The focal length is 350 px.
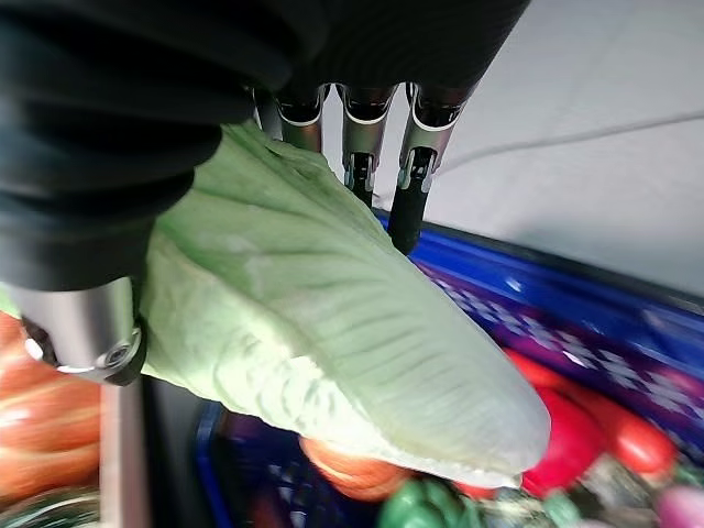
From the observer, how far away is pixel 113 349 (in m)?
0.082

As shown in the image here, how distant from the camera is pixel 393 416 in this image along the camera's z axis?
0.117 meters

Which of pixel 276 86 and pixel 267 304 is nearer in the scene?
pixel 276 86

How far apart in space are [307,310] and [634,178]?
0.775 meters

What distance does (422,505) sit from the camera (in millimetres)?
359

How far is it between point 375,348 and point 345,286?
25 mm

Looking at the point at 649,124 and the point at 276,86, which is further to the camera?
the point at 649,124

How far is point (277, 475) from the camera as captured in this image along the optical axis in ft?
1.324

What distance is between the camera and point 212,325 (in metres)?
0.094

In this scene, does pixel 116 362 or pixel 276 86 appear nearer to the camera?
pixel 276 86

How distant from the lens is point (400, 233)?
0.503ft

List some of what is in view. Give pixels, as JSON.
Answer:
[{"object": "cabbage", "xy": [330, 329]}]

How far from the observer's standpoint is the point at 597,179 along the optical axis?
0.648 metres

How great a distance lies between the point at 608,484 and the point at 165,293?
0.426 metres

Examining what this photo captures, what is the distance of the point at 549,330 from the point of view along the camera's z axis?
0.945 ft

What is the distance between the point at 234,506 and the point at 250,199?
364 mm

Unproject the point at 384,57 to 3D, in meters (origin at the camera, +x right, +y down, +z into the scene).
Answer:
(0.010, -0.044, 0.069)

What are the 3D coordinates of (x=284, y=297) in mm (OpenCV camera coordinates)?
(-13, 4, 91)
